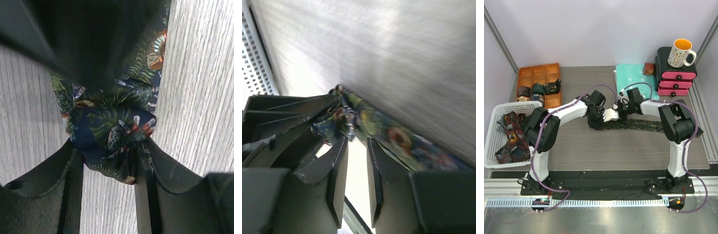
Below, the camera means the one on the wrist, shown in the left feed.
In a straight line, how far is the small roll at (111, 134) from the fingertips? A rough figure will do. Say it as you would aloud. Thirty-eight millimetres
